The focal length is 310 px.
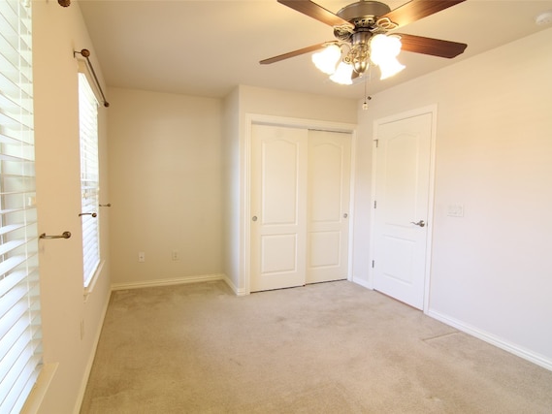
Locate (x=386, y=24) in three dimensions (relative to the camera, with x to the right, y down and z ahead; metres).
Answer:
(0.57, -0.94, 1.58)

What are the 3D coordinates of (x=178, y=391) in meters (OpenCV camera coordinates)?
(-0.63, 1.18, 1.94)

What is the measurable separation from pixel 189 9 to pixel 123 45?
85 centimetres

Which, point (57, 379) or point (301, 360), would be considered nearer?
point (57, 379)

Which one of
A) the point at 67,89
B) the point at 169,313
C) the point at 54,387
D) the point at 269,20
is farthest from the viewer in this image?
the point at 169,313

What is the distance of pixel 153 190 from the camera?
3.86 meters

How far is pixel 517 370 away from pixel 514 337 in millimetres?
318

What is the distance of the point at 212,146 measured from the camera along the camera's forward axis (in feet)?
13.5

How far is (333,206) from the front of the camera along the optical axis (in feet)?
13.7

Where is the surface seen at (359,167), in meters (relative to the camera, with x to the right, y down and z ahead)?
(1.11, -0.53, 4.11)

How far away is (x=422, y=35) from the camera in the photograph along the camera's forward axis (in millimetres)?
2342

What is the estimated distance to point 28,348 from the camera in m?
1.07

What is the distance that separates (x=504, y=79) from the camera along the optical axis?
8.37 ft

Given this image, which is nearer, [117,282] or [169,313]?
[169,313]

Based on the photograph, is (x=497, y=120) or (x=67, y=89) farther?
(x=497, y=120)

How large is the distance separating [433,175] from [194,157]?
112 inches

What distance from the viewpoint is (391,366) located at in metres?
2.28

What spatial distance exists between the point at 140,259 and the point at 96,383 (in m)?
2.00

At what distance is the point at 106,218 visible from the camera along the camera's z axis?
11.0ft

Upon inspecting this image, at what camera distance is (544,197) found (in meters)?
2.31

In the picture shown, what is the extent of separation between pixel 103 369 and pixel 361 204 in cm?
329

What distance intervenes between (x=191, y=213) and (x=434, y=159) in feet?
9.63

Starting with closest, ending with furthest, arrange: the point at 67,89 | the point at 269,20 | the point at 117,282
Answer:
1. the point at 67,89
2. the point at 269,20
3. the point at 117,282
